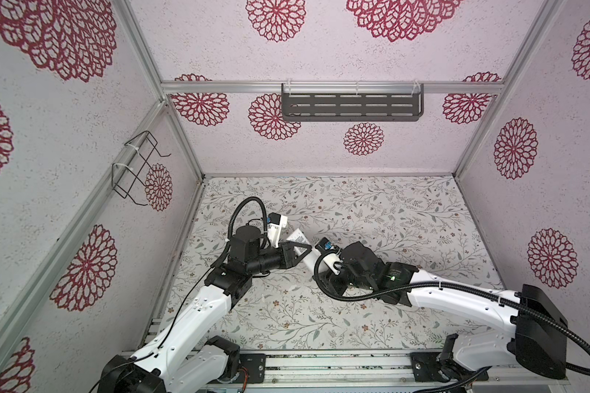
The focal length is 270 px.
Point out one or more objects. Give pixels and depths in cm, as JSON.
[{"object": "aluminium base rail", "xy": [387, 371], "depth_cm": 76.0}]
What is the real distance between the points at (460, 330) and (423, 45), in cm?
88.6
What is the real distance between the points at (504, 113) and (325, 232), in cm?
78.3
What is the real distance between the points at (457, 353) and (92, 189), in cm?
96.3
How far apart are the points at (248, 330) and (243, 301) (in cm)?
8.9
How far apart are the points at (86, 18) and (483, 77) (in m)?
1.17
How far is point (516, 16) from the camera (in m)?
0.80
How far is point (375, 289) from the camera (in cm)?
58.5
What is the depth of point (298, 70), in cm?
92.1
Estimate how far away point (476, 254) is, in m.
0.99
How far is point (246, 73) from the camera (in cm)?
92.4
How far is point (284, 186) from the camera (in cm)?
120.2
